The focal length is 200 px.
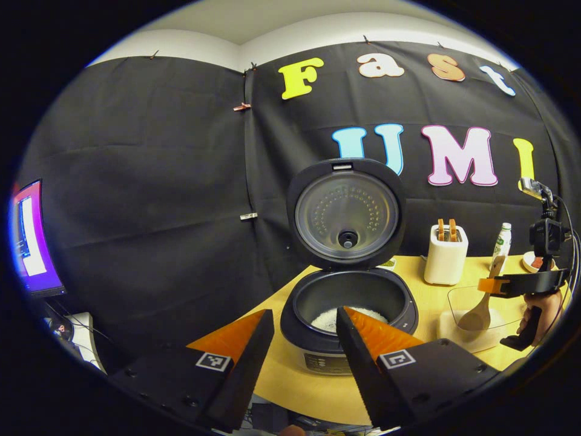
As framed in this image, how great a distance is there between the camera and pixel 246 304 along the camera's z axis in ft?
3.387

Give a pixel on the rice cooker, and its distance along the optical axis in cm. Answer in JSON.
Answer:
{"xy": [349, 302], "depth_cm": 42.4}

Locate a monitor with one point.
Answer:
[32,239]

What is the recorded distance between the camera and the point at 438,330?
259mm

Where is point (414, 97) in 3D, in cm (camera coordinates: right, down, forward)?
(55.6, -64.0, 58.1)

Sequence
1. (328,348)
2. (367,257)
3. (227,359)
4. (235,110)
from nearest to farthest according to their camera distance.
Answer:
(227,359) → (328,348) → (367,257) → (235,110)

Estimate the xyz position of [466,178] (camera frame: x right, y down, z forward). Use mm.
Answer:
(755, -204, 558)

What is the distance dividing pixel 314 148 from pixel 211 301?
1019mm

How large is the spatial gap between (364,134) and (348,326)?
33.75 inches

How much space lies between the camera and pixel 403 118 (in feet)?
2.099

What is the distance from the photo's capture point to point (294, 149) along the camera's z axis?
0.922 m

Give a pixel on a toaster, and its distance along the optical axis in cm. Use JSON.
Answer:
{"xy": [445, 255], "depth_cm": 42.0}

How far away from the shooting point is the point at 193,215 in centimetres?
81.5

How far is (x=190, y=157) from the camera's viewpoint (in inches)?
30.60

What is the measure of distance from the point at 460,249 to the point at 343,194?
1.351 feet

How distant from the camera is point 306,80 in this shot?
794mm

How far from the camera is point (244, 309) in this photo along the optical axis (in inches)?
39.89

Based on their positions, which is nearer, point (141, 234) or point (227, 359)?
point (227, 359)

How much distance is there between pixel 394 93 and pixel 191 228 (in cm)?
118.5

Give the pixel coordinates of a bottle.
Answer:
[500, 241]

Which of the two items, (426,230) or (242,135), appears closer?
(426,230)
